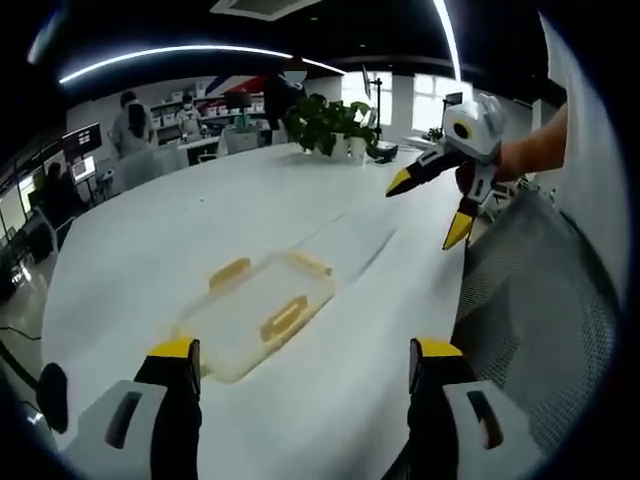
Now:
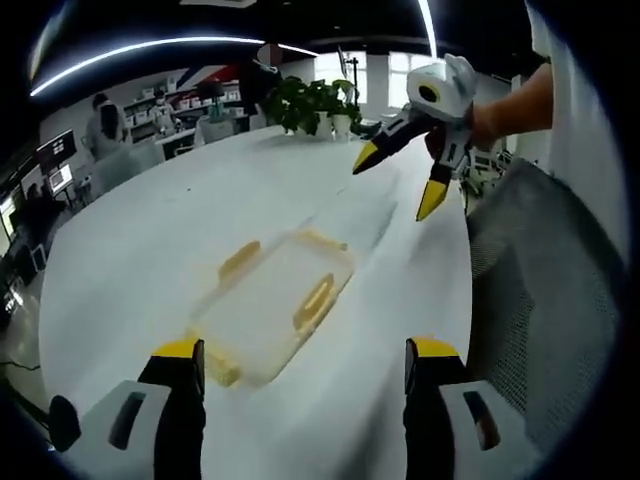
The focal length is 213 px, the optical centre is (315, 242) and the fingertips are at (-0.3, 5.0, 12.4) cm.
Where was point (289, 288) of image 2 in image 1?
[269, 303]
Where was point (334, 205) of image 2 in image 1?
[331, 229]
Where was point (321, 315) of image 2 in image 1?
[291, 332]
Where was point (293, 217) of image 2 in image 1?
[291, 237]
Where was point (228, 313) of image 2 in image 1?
[212, 318]
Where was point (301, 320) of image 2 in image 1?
[270, 333]
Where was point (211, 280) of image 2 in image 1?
[203, 286]
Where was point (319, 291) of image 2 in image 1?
[289, 310]
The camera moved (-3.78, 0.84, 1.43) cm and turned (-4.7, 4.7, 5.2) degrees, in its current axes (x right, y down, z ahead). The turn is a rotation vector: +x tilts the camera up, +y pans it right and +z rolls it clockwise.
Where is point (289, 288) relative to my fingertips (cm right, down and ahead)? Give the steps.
Match in image 1: (269, 303)
Lens distortion: small
Without the rotation = (269, 303) rotated by (4.7, -4.7, -5.2) degrees = (257, 290)
Parallax in x = 257 − 289 = -32 px
Pixels from centre = 257 − 315 = -58 px
Depth = (focal length × move right − pixels from centre × move ahead) ÷ parallax = (213 × (-3.78) − (-58) × 1.43) ÷ (-32) = (-805.14 − (-82.94)) ÷ (-32) = -722.2 ÷ (-32) = 22.6 cm
Right of the camera = (x − centre x) × depth ÷ focal length = (289 − 315) × 22.6 ÷ 213 = -2.8 cm
Down from the camera = (y − centre y) × depth ÷ focal length = (288 − 242) × 22.6 ÷ 213 = 4.9 cm
Offset = (right, down, depth) − fingertips = (-2.8, 4.9, 22.6) − (-0.3, 5.0, 12.4) = (-2.5, -0.1, 10.2) cm
If I closed now, would that point be between the fingertips? no
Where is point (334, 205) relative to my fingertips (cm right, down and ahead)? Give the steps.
Match in image 1: (331, 229)
Lens distortion: small
Without the rotation = (331, 229) rotated by (4.7, -4.7, -5.2) degrees = (312, 211)
Parallax in x = 312 − 334 = -22 px
Pixels from centre = 312 − 315 = -3 px
Depth = (focal length × move right − pixels from centre × move ahead) ÷ parallax = (213 × (-3.78) − (-3) × 1.43) ÷ (-22) = (-805.14 − (-4.29)) ÷ (-22) = -800.85 ÷ (-22) = 36.4 cm
Right of the camera ≈ 3.3 cm
Down from the camera ≈ -6.5 cm
Offset = (right, down, depth) − fingertips = (3.3, -6.5, 36.4) − (-0.3, 5.0, 12.4) = (3.6, -11.5, 24.0) cm
If I closed now, would that point be between the fingertips? no
